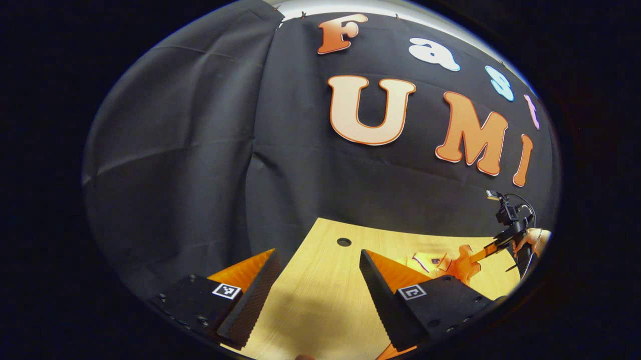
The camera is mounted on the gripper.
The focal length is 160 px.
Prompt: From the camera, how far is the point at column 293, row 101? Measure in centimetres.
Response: 56 cm

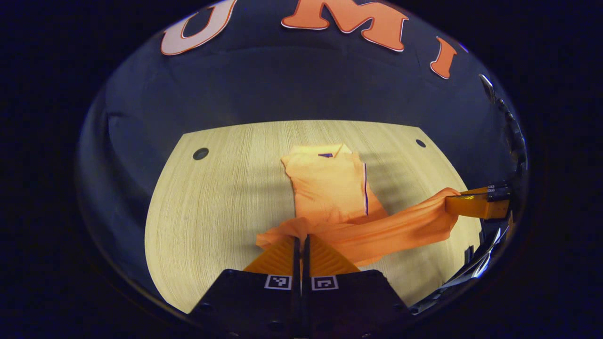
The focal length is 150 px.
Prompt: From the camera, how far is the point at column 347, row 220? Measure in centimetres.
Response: 30 cm

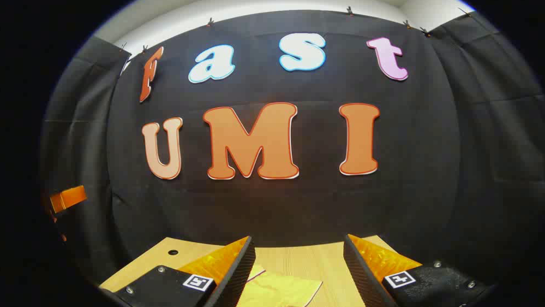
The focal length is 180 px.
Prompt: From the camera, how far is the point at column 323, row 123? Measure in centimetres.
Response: 60 cm

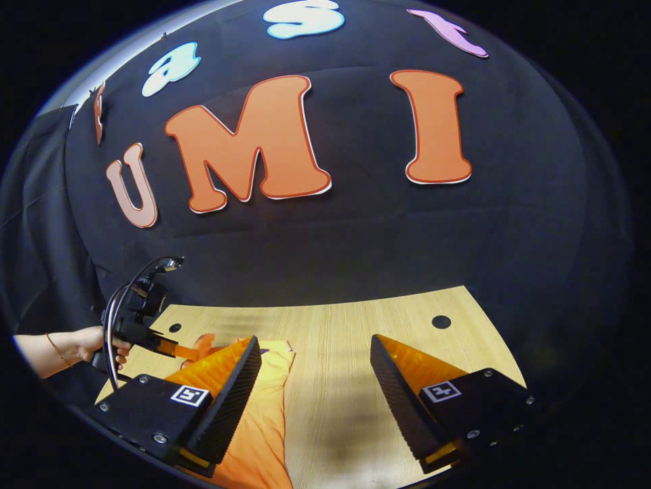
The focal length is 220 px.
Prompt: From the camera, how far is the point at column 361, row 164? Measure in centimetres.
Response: 40 cm

